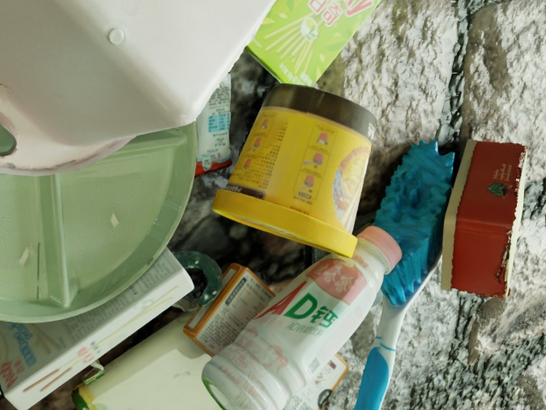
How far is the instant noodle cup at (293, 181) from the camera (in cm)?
60.5
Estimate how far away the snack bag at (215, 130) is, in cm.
60.6
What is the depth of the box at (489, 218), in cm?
71.6
